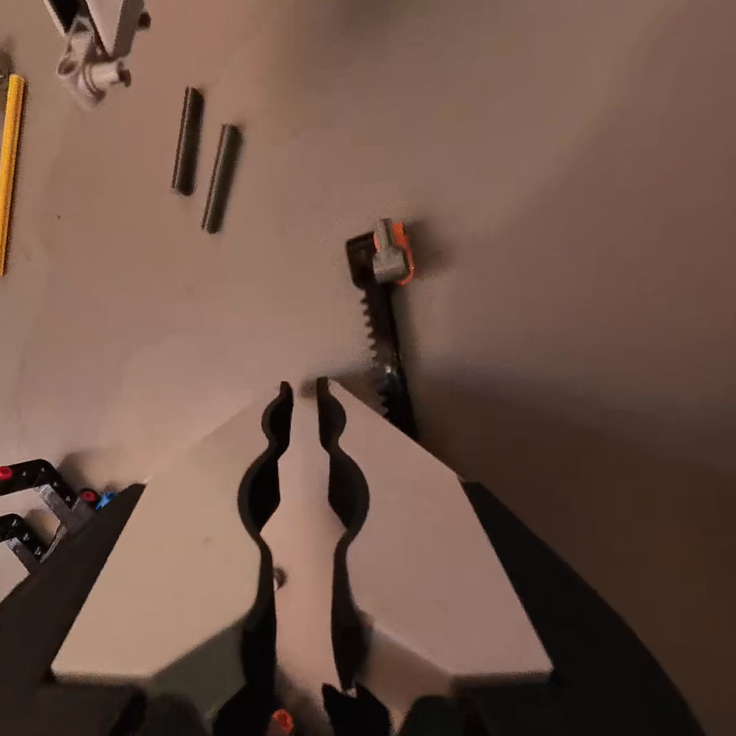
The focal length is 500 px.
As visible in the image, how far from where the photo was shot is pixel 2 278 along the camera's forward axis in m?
0.192

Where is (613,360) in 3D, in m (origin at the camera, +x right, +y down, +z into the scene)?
(0.059, 0.000, 0.135)

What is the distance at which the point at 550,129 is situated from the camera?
0.141m

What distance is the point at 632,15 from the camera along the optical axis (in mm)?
137

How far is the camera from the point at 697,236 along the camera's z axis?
0.431 ft

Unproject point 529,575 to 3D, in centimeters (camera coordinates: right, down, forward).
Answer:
(2.4, 3.2, 7.6)

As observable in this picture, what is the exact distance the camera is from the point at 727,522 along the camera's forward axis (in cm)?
12.6

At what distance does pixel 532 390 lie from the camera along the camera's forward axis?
0.139 m

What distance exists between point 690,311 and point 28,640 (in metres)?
0.148

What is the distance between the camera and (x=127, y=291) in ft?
0.575

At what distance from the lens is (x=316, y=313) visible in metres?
0.156

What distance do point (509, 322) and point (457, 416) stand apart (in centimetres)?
2.8

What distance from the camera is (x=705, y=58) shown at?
133mm

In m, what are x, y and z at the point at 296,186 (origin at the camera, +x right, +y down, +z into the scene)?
(-0.023, -0.053, 0.159)

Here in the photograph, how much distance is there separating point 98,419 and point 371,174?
0.129m

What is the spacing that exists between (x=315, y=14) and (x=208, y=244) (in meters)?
0.070
